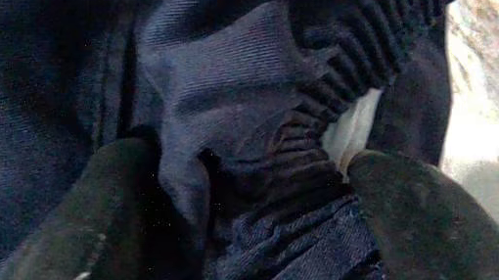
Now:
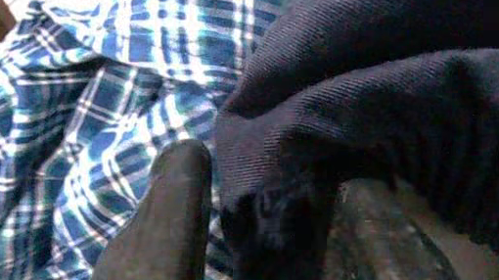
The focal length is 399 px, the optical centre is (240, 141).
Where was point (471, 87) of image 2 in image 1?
moved
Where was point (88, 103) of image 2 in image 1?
out of view
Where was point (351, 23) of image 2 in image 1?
moved
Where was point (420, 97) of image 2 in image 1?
moved
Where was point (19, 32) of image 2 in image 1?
out of view
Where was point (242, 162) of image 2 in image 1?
moved
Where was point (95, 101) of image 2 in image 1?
out of view
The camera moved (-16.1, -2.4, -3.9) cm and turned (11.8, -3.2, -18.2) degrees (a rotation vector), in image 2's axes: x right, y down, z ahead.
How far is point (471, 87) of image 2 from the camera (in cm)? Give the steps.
Same point in image 1: it moved, so can't triangulate
Depth by eye ≈ 6.8 cm
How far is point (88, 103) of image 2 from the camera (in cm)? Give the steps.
Same point in image 1: out of view, so can't triangulate
Depth by eye ≈ 12.7 cm
